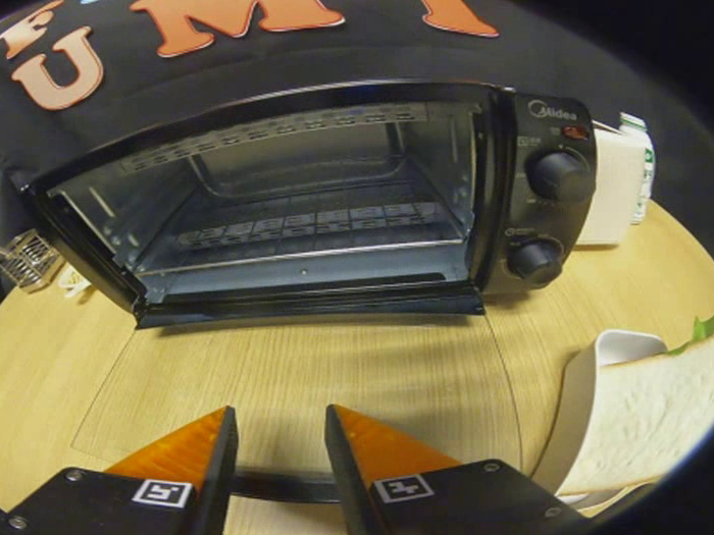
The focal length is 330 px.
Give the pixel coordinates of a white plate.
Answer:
(584, 377)

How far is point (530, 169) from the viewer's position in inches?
5.96

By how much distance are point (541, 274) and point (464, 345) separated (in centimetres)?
8.0

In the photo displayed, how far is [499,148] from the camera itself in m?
0.146

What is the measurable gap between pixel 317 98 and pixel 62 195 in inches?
7.71

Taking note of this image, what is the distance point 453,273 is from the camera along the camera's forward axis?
243mm

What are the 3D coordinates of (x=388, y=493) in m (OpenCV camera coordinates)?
(0.012, 0.065, 0.068)

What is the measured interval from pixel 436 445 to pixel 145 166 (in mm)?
261

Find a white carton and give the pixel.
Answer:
[620,183]

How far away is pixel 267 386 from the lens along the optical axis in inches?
8.58

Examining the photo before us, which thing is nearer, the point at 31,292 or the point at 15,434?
the point at 15,434

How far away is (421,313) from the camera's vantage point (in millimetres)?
234

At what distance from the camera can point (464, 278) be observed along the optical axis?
237 millimetres

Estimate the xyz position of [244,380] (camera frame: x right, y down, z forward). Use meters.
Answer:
(-0.081, 0.096, 0.224)

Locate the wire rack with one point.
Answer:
[309, 229]

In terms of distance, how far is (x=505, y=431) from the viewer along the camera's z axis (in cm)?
16.9

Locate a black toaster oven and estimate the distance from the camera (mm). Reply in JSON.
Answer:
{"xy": [539, 194], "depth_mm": 161}

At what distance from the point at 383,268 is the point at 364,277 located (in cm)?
1.8

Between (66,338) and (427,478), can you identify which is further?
(66,338)

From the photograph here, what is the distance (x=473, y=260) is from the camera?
0.219 m

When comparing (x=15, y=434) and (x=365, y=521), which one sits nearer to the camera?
(x=365, y=521)

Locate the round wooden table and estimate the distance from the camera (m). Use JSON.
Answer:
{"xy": [44, 377], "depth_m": 0.234}
